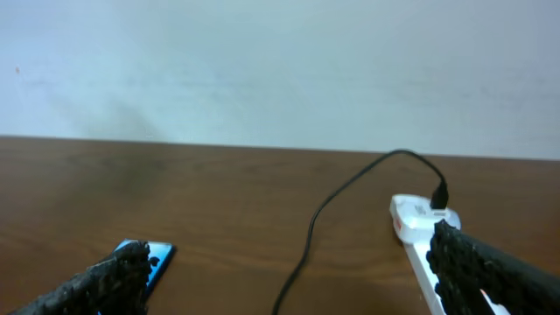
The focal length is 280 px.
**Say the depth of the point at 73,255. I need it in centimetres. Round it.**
35cm

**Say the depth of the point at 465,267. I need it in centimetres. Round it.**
7cm

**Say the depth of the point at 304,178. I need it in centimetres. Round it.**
52cm

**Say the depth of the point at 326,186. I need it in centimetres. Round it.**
50cm

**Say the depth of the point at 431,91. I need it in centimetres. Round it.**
55cm

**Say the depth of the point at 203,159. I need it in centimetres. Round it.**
59cm

